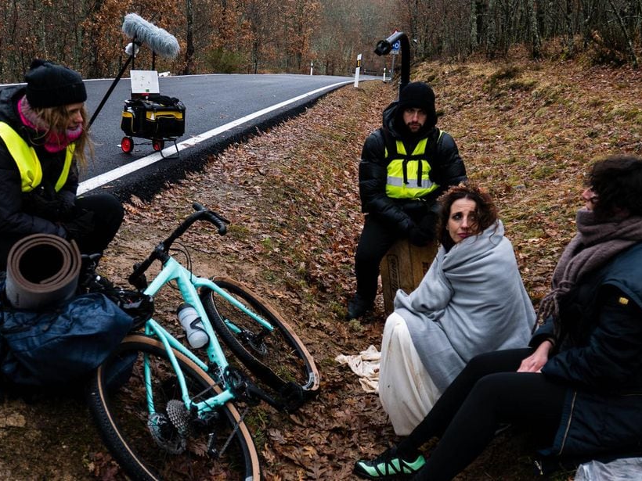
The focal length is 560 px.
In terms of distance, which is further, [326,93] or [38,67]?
[326,93]

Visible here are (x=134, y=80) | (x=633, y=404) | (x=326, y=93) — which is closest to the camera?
(x=633, y=404)

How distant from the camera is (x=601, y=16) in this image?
16262 millimetres

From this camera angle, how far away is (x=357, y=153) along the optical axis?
1232 centimetres

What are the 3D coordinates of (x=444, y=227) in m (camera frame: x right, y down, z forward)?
(0.90, -0.09, 4.07)

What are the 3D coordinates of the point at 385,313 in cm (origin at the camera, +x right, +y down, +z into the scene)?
(66, 75, 576)

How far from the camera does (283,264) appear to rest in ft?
20.1

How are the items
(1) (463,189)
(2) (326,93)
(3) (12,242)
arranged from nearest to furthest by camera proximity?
(3) (12,242) < (1) (463,189) < (2) (326,93)

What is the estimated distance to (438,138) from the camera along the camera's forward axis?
5209 mm

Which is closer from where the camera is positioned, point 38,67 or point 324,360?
point 38,67

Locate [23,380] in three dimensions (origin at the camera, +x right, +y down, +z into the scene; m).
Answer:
(-1.50, 0.71, 2.82)

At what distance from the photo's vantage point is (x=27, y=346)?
275 centimetres

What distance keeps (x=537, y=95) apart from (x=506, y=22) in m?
9.91

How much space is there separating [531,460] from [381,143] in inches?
120

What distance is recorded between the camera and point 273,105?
14194 millimetres

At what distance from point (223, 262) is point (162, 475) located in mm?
2678

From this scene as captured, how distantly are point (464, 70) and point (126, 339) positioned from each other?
1937 centimetres

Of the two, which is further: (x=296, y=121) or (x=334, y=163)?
(x=296, y=121)

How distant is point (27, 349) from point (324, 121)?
11.9 m

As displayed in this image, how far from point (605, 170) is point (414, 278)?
8.75 feet

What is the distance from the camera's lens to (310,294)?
588 centimetres

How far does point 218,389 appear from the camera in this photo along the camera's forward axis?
3.31 meters

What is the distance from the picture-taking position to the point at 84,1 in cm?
2230
